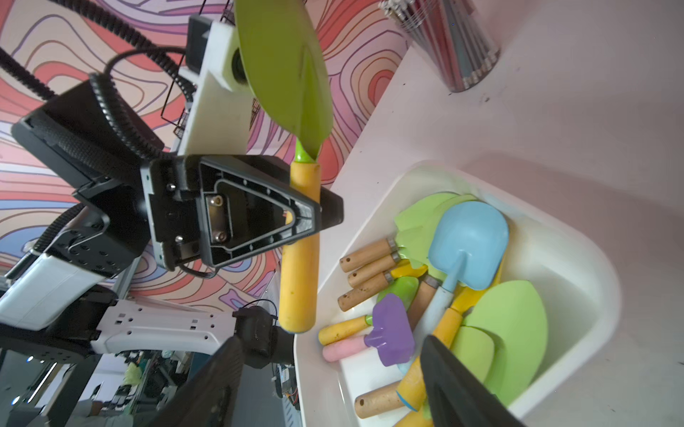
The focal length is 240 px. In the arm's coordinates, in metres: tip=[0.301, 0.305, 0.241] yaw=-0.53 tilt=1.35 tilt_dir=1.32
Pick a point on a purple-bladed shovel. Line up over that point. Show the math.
Purple-bladed shovel: pixel (390, 337)
Going straight down, the gripper lands at: (539, 406)
Error right in the picture ≈ -0.108 m
Error up in the picture ≈ 0.068 m
Picture right, in the arm's axes = (cos(yaw), sin(yaw)) = (cos(-0.53), sin(-0.53)) = (0.863, -0.506)
Picture up, in the arm's axes = (-sin(yaw), cos(yaw)) = (0.506, 0.863)
Move = error right × picture right + error up × picture up = -0.108 × (0.863, -0.506) + 0.068 × (0.506, 0.863) = (-0.059, 0.113) m
Goal = tip + move = (0.301, 0.305) + (-0.059, 0.113) = (0.242, 0.418) m
Distance to move = √((-0.059)² + 0.113²) = 0.127 m
Already lined up (within 0.02 m)? 0.127 ≥ 0.02, so no
